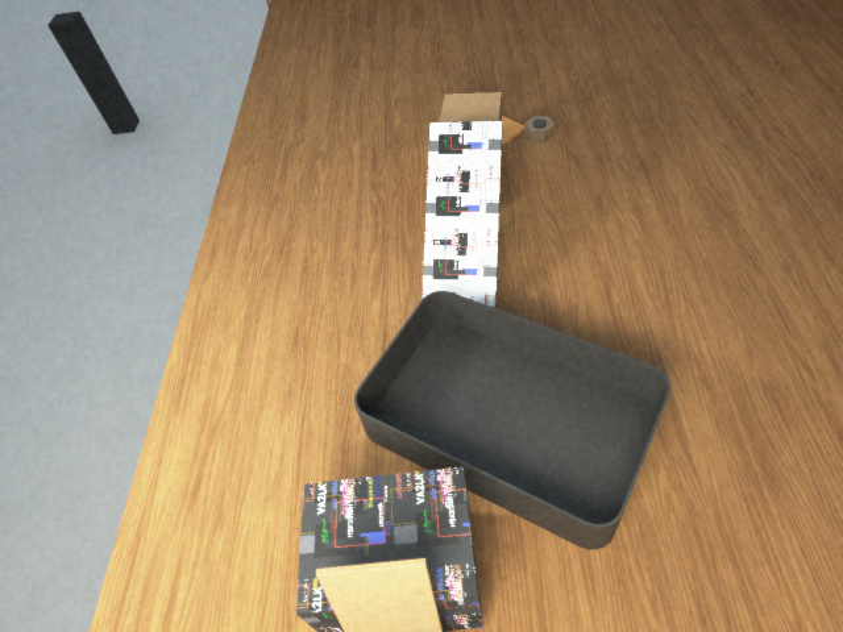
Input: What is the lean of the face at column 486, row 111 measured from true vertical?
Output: Approximately 90°
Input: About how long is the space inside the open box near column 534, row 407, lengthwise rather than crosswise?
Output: Approximately 22.0 centimeters
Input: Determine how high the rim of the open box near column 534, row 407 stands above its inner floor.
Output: Approximately 4.6 centimeters
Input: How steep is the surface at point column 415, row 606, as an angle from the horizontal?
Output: Approximately 79°
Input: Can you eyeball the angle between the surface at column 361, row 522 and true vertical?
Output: Approximately 90°
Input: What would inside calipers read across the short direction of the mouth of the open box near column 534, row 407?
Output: Approximately 14.0 centimeters
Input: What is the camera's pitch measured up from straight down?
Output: Approximately 39°
